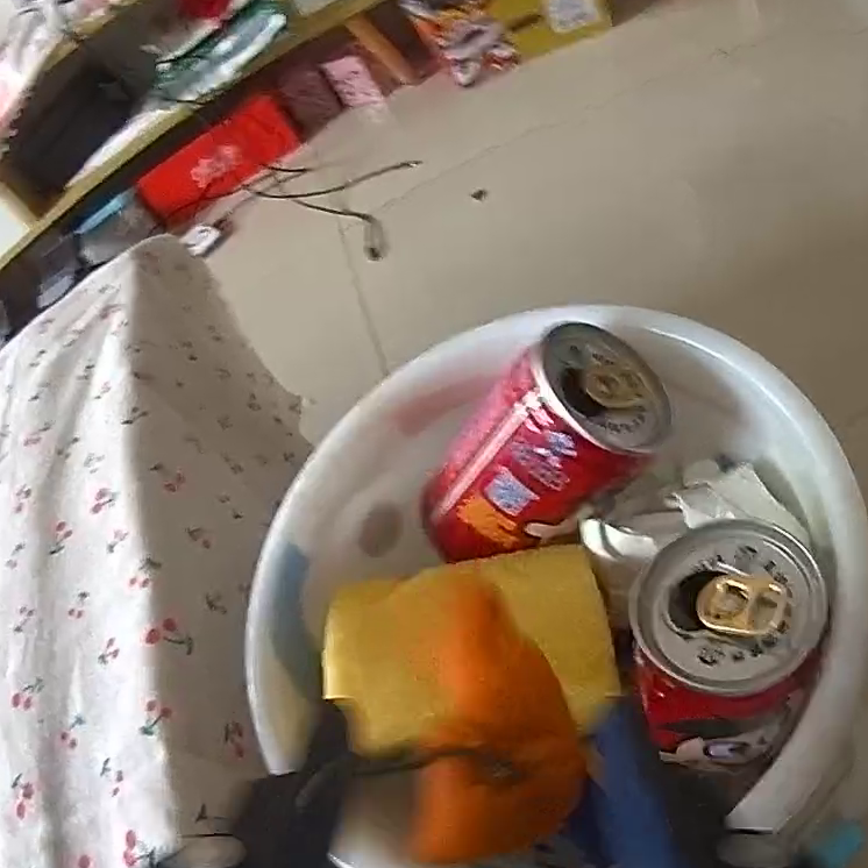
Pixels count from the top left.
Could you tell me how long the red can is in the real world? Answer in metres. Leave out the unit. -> 0.093
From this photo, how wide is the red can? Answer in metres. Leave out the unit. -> 0.045
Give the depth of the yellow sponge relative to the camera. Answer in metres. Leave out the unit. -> 0.216
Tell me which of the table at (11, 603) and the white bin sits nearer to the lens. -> white bin
